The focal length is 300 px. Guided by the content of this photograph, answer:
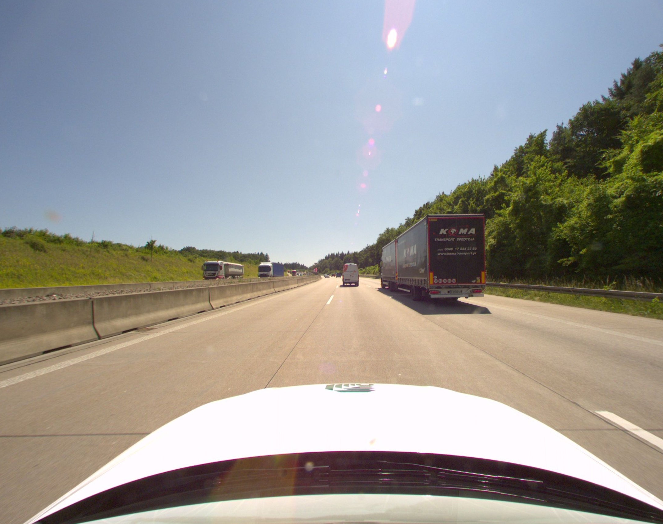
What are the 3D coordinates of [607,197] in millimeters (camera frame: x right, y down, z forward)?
(13996, -3193, 14435)

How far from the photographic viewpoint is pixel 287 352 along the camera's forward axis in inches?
228

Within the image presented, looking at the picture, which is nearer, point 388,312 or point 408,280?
point 388,312

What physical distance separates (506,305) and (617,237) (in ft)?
21.1

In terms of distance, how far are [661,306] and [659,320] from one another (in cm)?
114

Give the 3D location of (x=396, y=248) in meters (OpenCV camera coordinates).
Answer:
(4.59, -0.94, 20.51)

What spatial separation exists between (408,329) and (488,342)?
7.14 ft

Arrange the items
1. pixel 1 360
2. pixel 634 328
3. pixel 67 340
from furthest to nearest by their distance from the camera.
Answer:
pixel 634 328 > pixel 67 340 > pixel 1 360

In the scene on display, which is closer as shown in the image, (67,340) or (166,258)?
(67,340)

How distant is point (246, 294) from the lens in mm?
18357

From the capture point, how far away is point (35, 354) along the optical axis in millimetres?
5985

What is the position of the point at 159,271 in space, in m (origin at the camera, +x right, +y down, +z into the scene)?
(-29.00, 1.60, 51.92)

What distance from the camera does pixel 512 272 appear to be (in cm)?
2428

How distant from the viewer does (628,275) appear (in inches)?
567

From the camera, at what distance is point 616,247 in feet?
45.5

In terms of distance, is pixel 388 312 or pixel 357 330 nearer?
pixel 357 330

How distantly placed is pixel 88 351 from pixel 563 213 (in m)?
25.7

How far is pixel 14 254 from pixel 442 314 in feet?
137

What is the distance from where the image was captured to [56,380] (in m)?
4.60

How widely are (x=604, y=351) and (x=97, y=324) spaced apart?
11204 mm

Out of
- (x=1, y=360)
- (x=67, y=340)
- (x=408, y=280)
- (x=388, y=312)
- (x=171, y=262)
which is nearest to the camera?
(x=1, y=360)

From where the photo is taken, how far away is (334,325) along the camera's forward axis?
28.9 feet

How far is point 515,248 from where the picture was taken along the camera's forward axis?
76.6 feet
